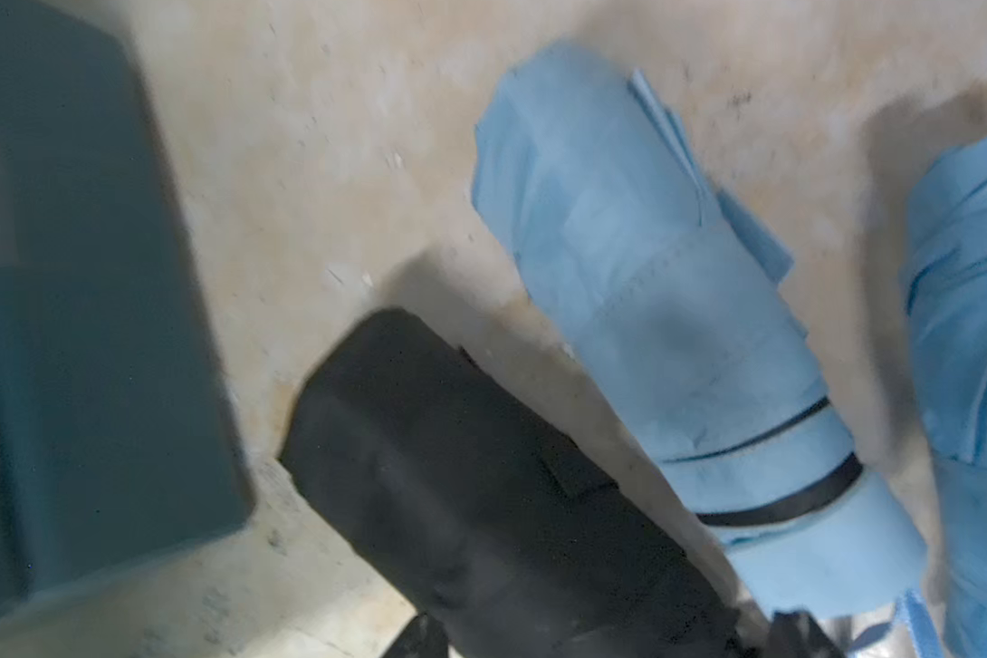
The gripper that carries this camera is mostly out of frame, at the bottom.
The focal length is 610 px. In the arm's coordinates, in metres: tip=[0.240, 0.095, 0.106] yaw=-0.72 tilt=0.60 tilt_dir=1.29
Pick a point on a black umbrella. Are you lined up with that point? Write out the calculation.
Black umbrella: at (503, 522)
Where the gripper would land if it went straight down: (680, 493)
Offset right in the image: about -0.043 m
Offset up in the image: about -0.001 m
Image right, in the arm's axes = (cos(yaw), sin(yaw)) = (cos(-0.72), sin(-0.72)) = (0.752, -0.659)
Image up, in the arm's axes = (-sin(yaw), cos(yaw)) = (0.659, 0.752)
Move = offset right * image right + offset up * image up = -0.043 * (0.752, -0.659) + (-0.001) * (0.659, 0.752) = (-0.033, 0.028) m
Goal = tip + move = (0.240, 0.095) + (-0.033, 0.028) = (0.207, 0.123) m
Distance to move = sqrt((-0.033)^2 + 0.028^2) = 0.043 m
Lined up (within 0.02 m)? 0.043 >= 0.02, so no
